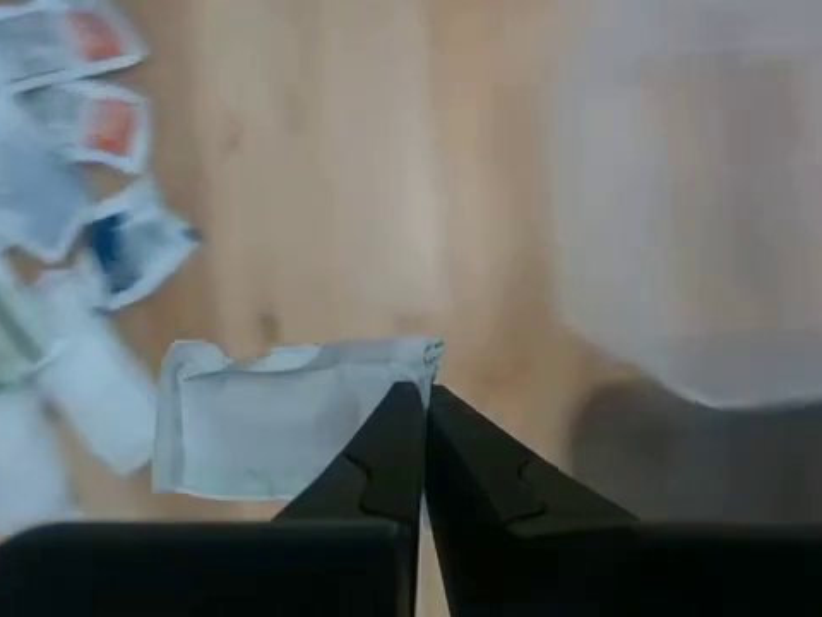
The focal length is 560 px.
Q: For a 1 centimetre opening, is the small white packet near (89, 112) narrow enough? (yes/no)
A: no
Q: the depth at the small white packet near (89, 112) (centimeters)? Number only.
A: 21.6
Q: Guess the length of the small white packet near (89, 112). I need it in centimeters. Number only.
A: 4.7
